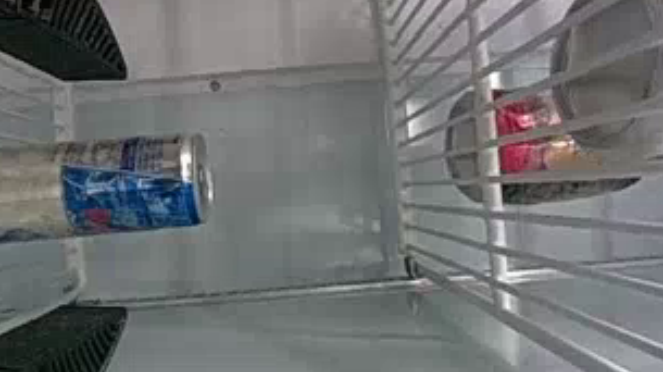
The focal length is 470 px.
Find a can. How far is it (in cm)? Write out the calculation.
Position in the image: (61, 190)
Endpoints: (73, 142), (81, 235)
Span in the image = √((81 - 73)² + (235 - 142)²) = 93 px
Real span ≈ 5.0 cm
Depth = focal length · real span / span in the image = 470 · 5.0 / 93 = 25.3 cm
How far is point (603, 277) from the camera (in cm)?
15.0
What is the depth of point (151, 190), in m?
0.241
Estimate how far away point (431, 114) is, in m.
0.402
